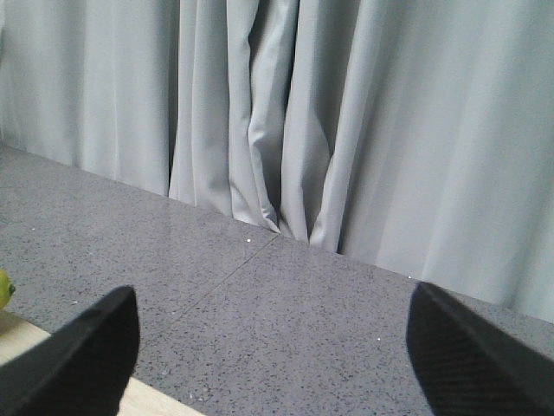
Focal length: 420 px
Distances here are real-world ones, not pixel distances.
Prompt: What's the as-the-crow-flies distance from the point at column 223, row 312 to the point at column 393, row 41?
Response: Approximately 0.366 metres.

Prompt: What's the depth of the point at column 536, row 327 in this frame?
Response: Approximately 0.475 metres.

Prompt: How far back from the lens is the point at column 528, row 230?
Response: Approximately 0.488 metres.

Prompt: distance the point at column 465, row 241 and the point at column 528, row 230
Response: Approximately 0.067 metres.

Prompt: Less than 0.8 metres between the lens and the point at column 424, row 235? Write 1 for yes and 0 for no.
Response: 1

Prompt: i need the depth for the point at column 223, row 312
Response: Approximately 0.424 metres.

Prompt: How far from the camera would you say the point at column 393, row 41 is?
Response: Approximately 0.508 metres.

